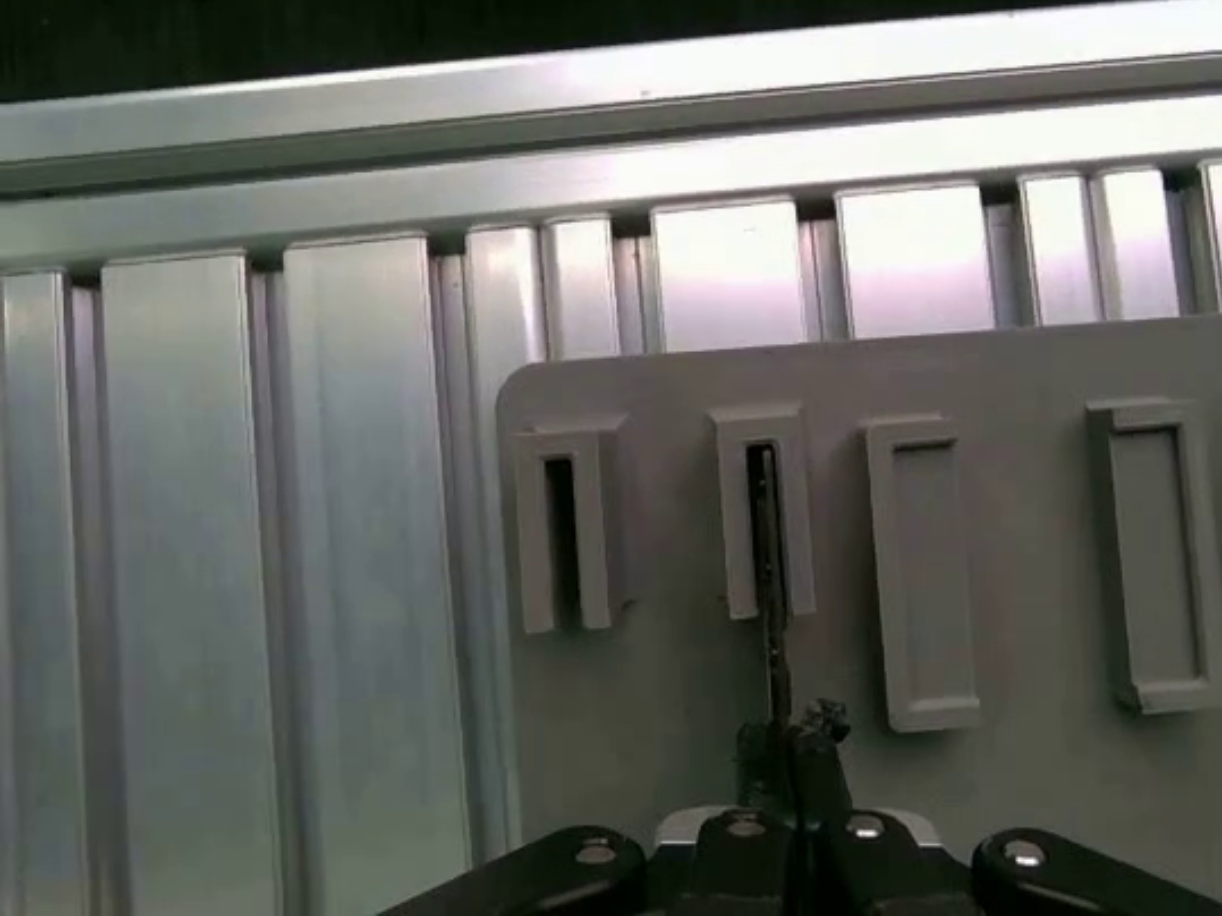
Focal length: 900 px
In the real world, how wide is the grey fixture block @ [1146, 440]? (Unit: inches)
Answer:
Around 0.8 in.
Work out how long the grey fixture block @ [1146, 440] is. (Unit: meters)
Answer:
Around 0.058 m.
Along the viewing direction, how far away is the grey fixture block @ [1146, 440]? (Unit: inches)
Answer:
Around 6.7 in.
